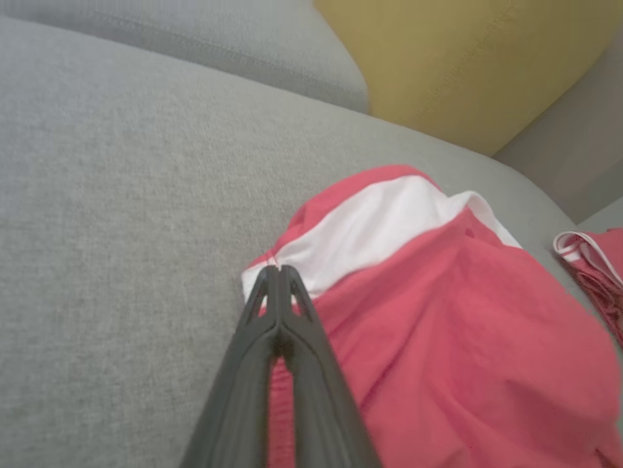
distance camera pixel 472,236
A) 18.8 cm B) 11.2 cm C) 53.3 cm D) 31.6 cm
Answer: A)
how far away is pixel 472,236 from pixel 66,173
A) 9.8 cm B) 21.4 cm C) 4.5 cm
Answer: B)
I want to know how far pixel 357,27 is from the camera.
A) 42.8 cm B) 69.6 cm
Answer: B)
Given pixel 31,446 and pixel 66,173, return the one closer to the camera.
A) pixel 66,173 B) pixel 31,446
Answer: B)
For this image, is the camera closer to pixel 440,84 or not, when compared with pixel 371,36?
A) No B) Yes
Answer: B)
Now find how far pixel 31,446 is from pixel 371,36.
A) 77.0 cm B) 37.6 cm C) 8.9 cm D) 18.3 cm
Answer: A)
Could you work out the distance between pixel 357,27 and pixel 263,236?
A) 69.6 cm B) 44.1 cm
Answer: A)
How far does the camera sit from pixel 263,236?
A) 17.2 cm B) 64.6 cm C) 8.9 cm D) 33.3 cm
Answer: A)
